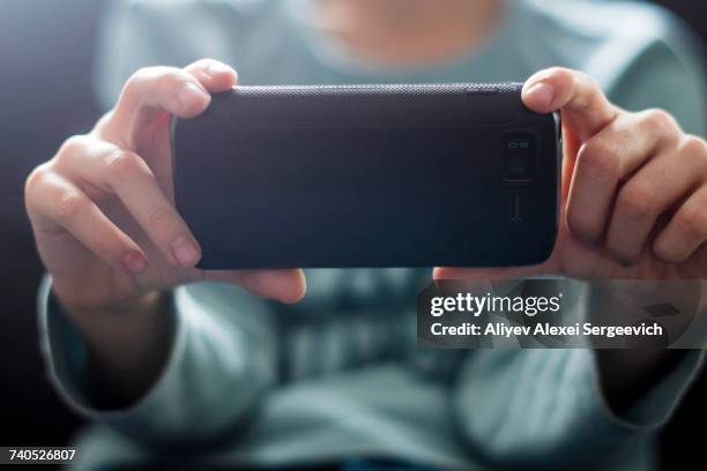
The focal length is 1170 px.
distance camera the surface at <274, 177>
Answer: About 393 millimetres from the camera.
Does the smartphone sit beyond the 200 millimetres mark from the camera?
Answer: yes
Estimate how far from the lens the surface at <510, 298> is.
Answer: Roughly 419 millimetres from the viewpoint.
Please tell me whether the surface at <376, 363> or the surface at <168, 301> is farther from the camera.
Answer: The surface at <376, 363> is the more distant one.
Distance from the smartphone seen at <369, 177> to the surface at <376, 363>?
Answer: Just about 170 millimetres.
